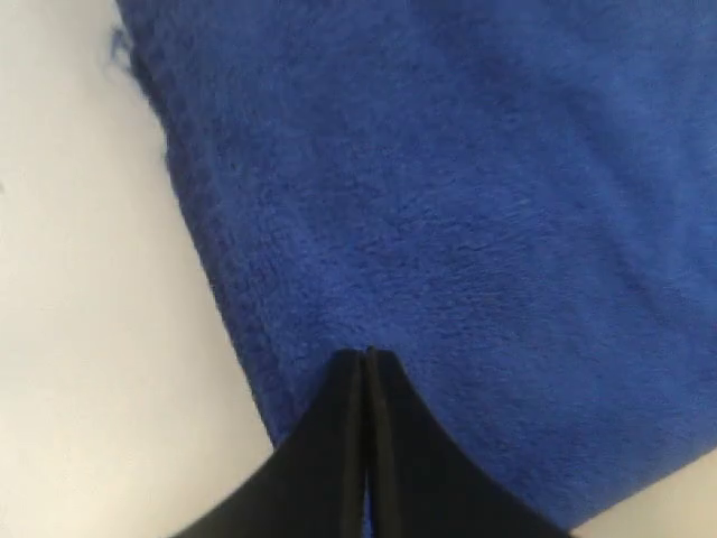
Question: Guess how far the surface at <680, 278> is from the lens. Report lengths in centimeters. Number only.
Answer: 15.7

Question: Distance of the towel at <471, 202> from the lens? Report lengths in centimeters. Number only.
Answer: 14.0

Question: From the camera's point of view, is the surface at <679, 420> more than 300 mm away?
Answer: No

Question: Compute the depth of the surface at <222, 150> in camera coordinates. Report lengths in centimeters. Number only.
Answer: 12.3

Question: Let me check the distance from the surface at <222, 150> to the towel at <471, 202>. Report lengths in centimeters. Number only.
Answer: 6.2

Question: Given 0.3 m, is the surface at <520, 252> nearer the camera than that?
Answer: Yes

